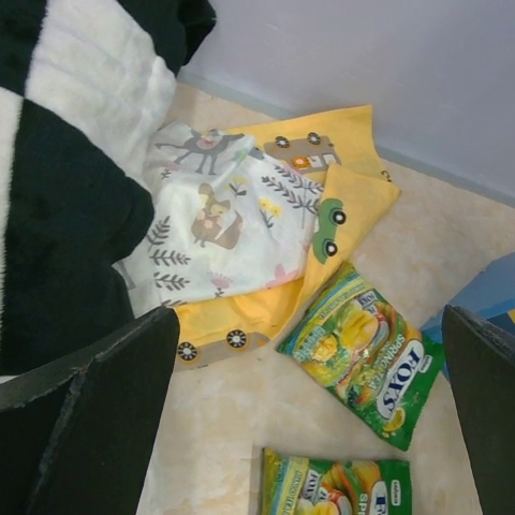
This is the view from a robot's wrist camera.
If the robot turned its wrist camera as little as possible so that the green candy bag located at (366, 354) just slipped out of view, would it turn left or right?
Left
Splitting the image down the middle and listing items per half, on which half's list, right or left, does the green candy bag located at (366, 354) not appear?
Left
